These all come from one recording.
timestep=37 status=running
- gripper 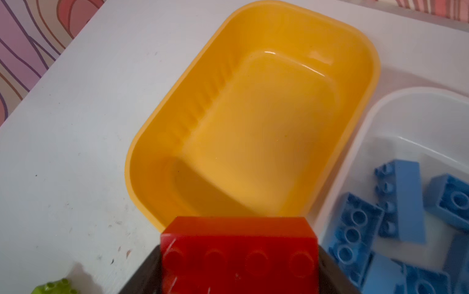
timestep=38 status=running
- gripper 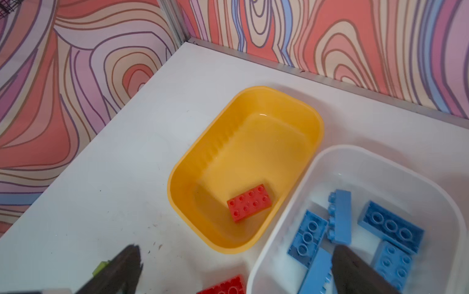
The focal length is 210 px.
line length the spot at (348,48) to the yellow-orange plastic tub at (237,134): 26 cm
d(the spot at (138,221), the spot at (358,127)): 42 cm
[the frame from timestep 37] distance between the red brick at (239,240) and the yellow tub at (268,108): 20 cm
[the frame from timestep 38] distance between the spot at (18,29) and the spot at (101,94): 18 cm
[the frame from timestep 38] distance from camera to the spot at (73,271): 36 cm
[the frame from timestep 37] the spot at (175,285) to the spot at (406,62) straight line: 32 cm
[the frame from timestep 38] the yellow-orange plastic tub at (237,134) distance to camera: 41 cm
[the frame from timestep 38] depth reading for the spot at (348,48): 38 cm
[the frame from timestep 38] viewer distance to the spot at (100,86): 52 cm
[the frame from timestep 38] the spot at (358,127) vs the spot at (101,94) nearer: the spot at (358,127)
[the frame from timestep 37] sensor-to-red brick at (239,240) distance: 7 cm
